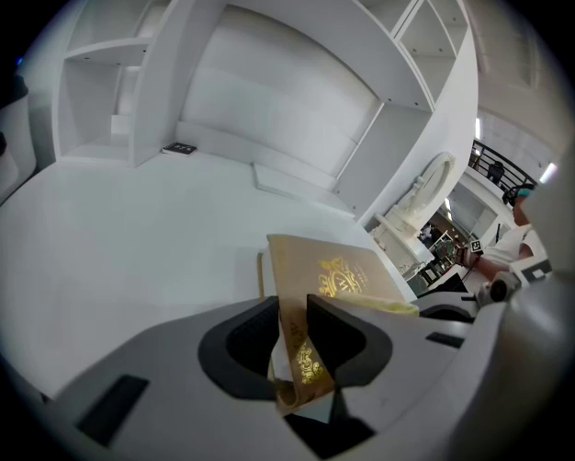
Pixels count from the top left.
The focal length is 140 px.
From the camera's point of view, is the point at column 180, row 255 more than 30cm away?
no

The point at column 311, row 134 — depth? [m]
0.479m

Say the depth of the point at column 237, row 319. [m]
0.064m

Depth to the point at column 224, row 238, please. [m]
0.185m

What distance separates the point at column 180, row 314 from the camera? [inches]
3.7in

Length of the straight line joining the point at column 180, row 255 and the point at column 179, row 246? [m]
0.014m

